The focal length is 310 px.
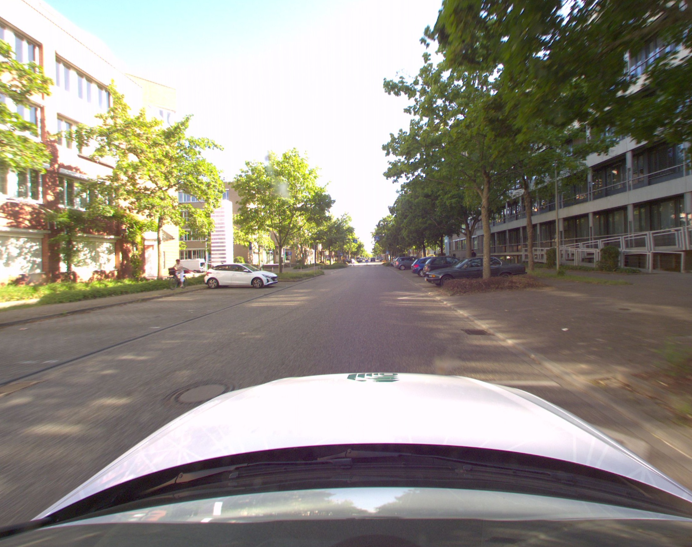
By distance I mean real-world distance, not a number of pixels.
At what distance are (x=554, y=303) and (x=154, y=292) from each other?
18.6 metres

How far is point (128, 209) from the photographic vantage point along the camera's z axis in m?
19.9

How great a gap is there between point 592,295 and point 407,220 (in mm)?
20531

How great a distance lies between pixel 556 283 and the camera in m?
12.4

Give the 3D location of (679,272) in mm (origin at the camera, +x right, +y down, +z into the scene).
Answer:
(16450, -53, 14006)

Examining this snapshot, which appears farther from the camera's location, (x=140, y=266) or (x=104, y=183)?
(x=140, y=266)

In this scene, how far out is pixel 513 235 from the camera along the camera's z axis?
41580 millimetres

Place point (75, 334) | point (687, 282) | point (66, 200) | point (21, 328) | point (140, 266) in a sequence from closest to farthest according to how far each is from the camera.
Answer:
point (75, 334), point (21, 328), point (687, 282), point (66, 200), point (140, 266)

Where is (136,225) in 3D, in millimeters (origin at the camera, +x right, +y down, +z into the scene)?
(-14372, -3299, 22346)

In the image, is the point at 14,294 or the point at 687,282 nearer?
the point at 687,282

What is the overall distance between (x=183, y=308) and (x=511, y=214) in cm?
4076

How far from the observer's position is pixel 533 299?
29.4 ft

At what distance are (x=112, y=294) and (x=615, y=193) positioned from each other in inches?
1299

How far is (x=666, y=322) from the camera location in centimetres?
538

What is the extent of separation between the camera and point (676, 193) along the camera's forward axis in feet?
52.3

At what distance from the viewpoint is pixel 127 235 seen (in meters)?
22.3

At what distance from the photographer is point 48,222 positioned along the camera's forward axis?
17.1m

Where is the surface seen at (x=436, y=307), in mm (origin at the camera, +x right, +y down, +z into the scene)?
(2851, 1027, 9516)

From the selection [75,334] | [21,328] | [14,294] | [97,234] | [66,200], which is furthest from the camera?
[97,234]

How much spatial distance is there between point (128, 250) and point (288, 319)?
68.7 feet

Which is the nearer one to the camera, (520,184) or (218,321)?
(218,321)

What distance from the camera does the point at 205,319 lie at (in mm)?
9029

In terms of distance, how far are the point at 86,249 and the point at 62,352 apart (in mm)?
18363
